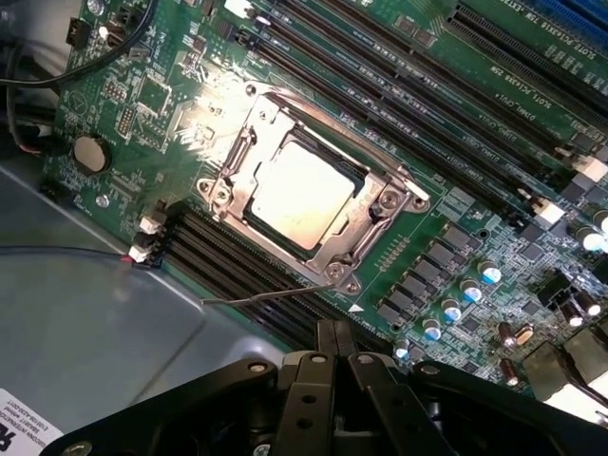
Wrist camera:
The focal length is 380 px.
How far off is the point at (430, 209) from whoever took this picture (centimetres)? 17.3 cm.
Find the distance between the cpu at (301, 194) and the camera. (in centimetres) 17.8 cm.
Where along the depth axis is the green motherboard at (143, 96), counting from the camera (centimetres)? 19.1 cm.
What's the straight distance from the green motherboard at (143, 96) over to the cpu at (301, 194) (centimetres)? 9.8 cm.
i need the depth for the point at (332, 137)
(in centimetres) 17.1 cm.
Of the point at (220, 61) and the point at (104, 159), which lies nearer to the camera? The point at (220, 61).
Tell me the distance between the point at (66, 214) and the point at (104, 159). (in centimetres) 4.8 cm.
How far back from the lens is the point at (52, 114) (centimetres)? 22.2 cm.
